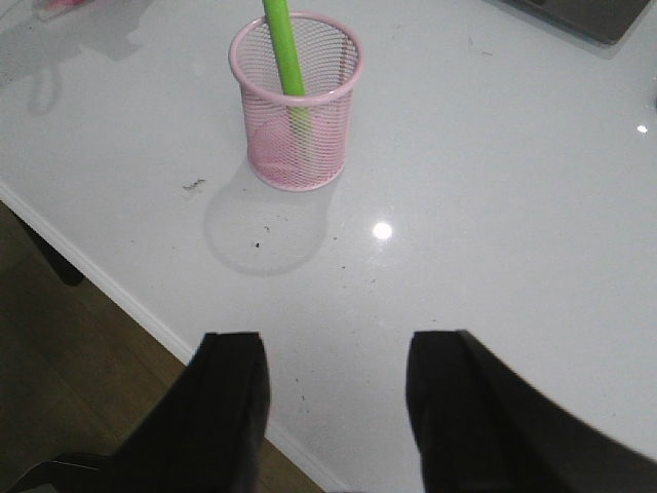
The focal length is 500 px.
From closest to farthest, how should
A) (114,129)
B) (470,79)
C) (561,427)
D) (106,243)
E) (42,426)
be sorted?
(561,427) → (106,243) → (114,129) → (470,79) → (42,426)

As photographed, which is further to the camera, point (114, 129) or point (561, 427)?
point (114, 129)

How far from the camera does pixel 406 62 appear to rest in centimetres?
48.9

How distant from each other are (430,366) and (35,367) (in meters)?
1.24

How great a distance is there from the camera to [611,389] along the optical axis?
0.33 metres

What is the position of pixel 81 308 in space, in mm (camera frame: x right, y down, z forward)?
(-569, 173, 1188)

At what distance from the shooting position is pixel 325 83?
0.39 meters

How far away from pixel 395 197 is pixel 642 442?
0.753ft

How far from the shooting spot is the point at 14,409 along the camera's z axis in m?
1.07

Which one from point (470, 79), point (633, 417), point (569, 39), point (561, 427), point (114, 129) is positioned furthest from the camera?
point (569, 39)

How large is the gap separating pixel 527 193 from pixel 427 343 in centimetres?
34.2

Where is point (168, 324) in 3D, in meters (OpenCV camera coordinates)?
(-0.106, 0.060, 0.343)

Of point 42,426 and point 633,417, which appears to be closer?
point 633,417

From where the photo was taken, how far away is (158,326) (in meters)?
0.34

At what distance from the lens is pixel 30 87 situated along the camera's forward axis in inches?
17.69

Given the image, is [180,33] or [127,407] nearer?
[180,33]

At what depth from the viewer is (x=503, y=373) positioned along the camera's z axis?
0.300ft

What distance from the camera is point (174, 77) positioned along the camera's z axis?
0.46m

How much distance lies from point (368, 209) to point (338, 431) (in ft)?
0.55

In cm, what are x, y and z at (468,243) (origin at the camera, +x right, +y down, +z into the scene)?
(10.9, 0.7, 38.5)

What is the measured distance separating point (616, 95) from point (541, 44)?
0.09 meters

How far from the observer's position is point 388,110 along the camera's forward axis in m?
0.45

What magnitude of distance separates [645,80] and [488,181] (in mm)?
215
